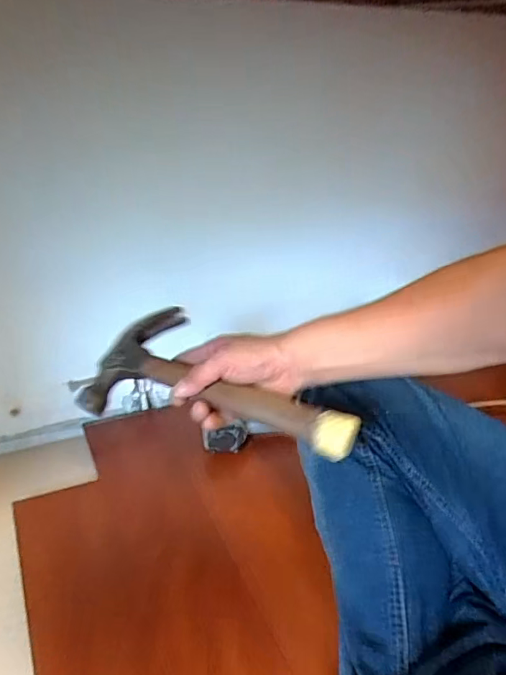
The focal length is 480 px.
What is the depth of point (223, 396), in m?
0.50
